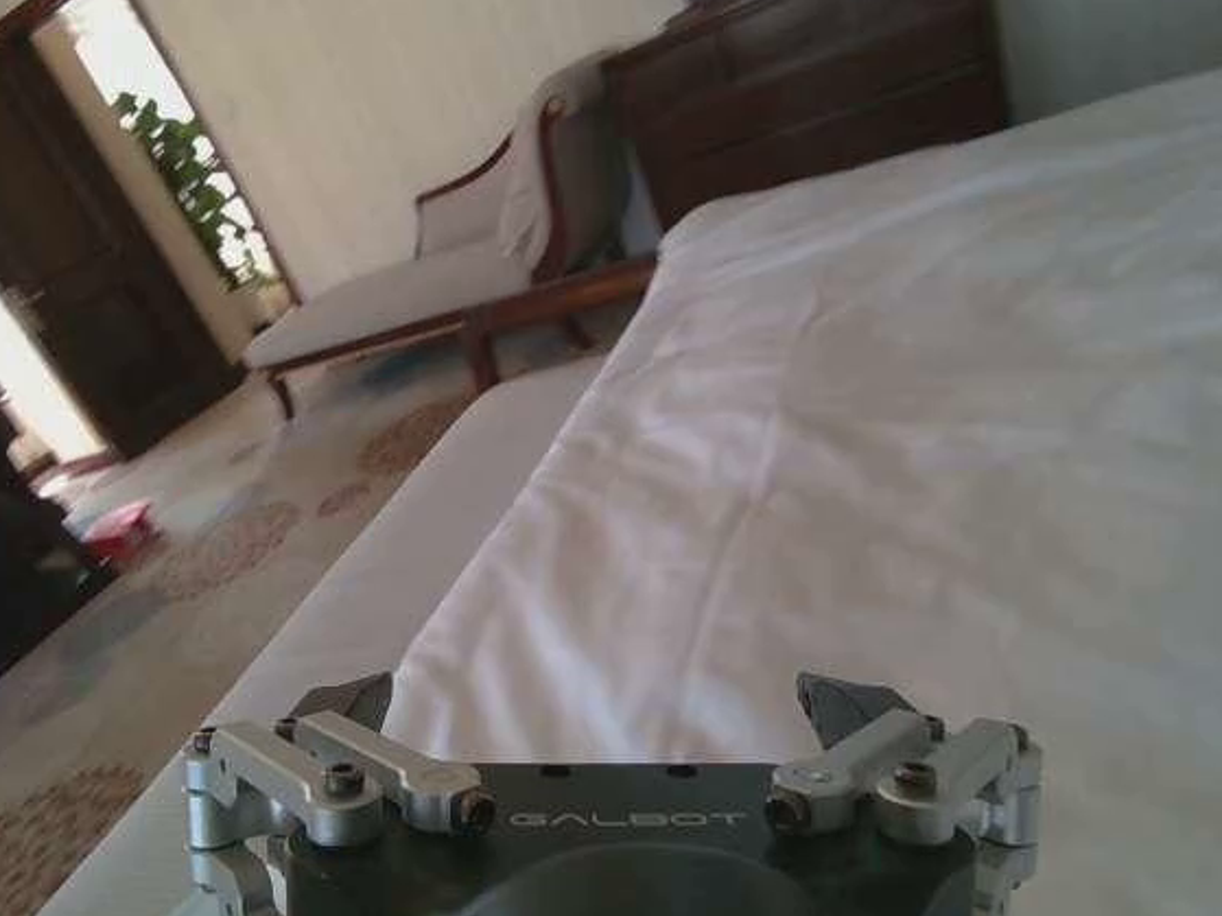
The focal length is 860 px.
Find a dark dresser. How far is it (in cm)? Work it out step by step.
Position in the image: (825, 66)
Edge pixels: (623, 126), (990, 19)
Span in the image = sqrt((990 - 623)^2 + (126 - 19)^2) = 382 px
True span ≈ 113.7 cm
Depth = focal length * true span / span in the image = 860 * 113.7 / 382 = 256.0 cm
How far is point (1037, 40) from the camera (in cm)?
277.1
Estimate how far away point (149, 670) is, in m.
2.341
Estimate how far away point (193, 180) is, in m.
5.131
